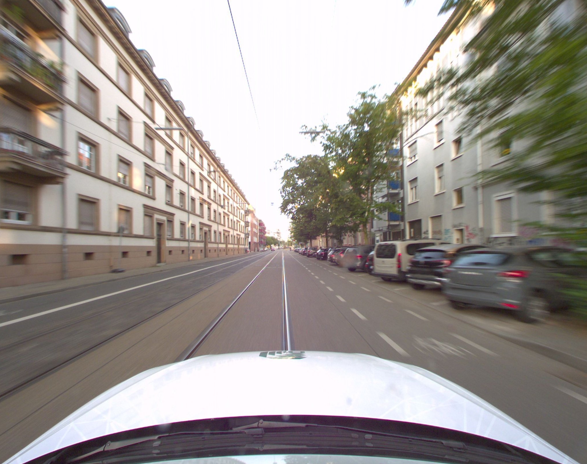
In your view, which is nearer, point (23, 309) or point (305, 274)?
point (23, 309)

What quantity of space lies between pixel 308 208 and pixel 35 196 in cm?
2465

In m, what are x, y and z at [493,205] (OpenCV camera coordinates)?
(9.98, -1.28, 14.72)

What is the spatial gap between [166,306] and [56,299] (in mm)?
4095

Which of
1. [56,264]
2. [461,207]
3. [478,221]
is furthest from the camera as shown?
[461,207]

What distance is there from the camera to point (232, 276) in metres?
14.1

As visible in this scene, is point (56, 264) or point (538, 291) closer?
point (538, 291)

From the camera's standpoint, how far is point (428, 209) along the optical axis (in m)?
21.0

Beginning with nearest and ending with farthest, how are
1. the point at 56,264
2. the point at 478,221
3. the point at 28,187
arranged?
the point at 28,187, the point at 56,264, the point at 478,221

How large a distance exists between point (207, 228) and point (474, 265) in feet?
118

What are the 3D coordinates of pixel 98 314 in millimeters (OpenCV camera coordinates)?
(-4585, 1893, 6191)

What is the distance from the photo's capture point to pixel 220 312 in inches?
249

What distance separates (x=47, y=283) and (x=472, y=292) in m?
15.1

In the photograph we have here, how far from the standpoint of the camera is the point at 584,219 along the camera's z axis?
16.0 feet

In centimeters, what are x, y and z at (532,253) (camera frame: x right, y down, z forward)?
(502, 47, 618)

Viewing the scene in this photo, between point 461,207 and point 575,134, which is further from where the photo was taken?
point 461,207

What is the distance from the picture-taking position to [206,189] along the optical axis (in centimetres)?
3874

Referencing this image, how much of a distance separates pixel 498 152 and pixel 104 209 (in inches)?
724

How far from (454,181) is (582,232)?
46.8 ft

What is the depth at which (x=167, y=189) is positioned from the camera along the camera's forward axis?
25755 mm

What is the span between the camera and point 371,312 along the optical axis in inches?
261

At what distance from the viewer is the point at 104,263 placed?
52.1 feet

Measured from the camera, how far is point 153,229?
22237mm
